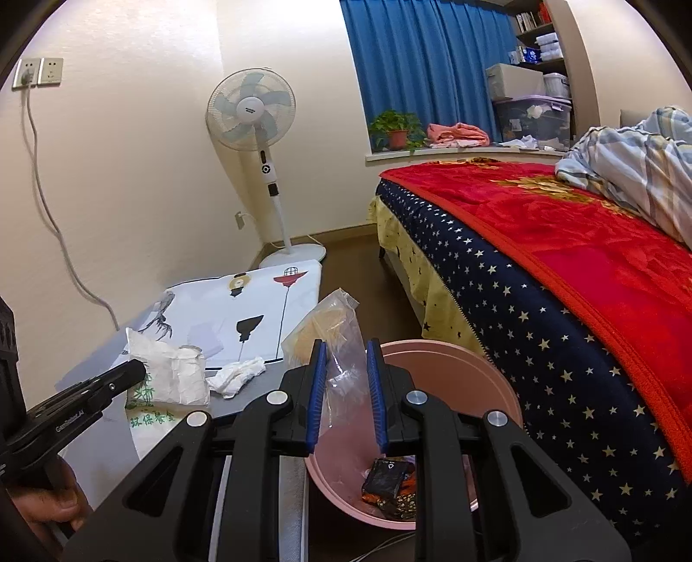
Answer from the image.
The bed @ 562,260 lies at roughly 0.220 m from the camera.
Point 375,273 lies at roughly 1.299 m from the camera.
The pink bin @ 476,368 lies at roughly 0.306 m from the camera.
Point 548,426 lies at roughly 0.168 m from the camera.
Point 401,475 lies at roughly 0.369 m from the camera.
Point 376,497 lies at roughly 0.347 m from the camera.
